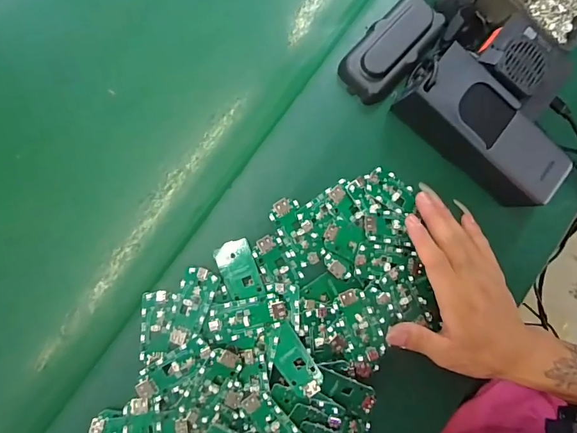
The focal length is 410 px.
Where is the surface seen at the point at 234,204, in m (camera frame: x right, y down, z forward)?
(-0.047, -0.011, 0.367)

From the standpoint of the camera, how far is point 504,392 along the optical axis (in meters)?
0.493

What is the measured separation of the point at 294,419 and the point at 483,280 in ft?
0.665

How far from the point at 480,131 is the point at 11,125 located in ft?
1.820

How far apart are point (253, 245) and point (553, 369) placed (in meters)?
0.278

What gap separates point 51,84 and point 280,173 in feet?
1.331

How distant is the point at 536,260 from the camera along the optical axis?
399mm

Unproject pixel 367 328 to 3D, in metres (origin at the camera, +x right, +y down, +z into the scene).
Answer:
(0.069, 0.097, 0.351)

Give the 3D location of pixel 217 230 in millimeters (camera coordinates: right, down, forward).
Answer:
(-62, 13, 363)

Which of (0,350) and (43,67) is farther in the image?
(0,350)

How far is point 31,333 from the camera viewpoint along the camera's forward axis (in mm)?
658

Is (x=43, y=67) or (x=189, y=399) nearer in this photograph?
(x=189, y=399)

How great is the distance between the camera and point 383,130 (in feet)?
1.249

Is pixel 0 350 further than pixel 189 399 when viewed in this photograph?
Yes

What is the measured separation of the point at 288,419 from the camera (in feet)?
1.138

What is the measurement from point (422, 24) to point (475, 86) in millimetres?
79

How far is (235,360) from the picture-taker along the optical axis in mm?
340

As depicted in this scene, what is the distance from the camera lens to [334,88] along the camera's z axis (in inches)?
15.19

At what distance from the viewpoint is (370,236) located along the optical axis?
1.183ft

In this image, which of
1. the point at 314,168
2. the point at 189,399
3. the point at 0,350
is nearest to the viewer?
the point at 189,399

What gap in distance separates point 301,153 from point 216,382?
0.213 meters

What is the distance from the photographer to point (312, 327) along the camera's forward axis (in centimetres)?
35.5

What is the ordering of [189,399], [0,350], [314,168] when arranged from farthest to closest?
1. [0,350]
2. [314,168]
3. [189,399]
